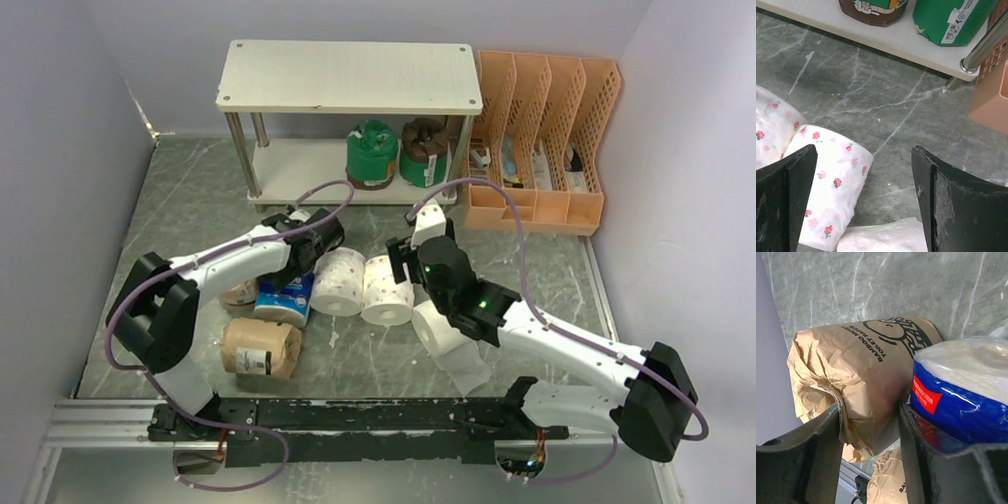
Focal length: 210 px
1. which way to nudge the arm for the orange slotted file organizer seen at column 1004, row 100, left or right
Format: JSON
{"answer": "right"}
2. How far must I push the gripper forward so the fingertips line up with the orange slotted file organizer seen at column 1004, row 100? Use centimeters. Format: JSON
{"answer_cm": 13.7}
